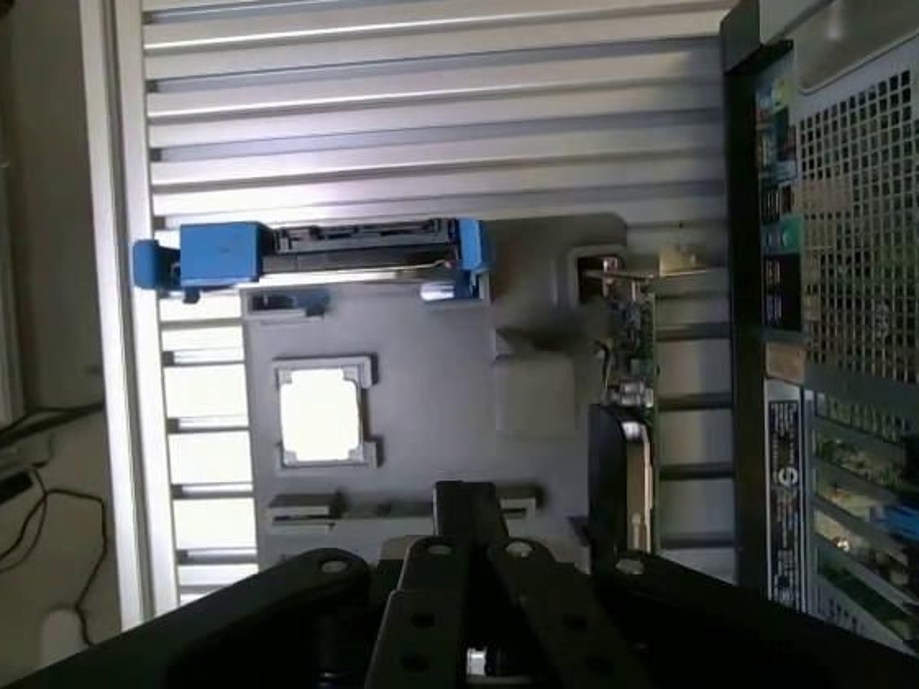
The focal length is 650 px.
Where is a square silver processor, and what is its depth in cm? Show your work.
Position in the image: (320, 389)
Edges: (323, 359), (328, 464)
Apparent span = √((328 − 323)² + (464 − 359)²) = 105 px
Real span ≈ 5.8 cm
Depth = focal length × real span / apparent span = 650 × 5.8 / 105 = 35.9 cm
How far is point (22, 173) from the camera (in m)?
1.227
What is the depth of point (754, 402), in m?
0.341
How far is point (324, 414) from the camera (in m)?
0.354
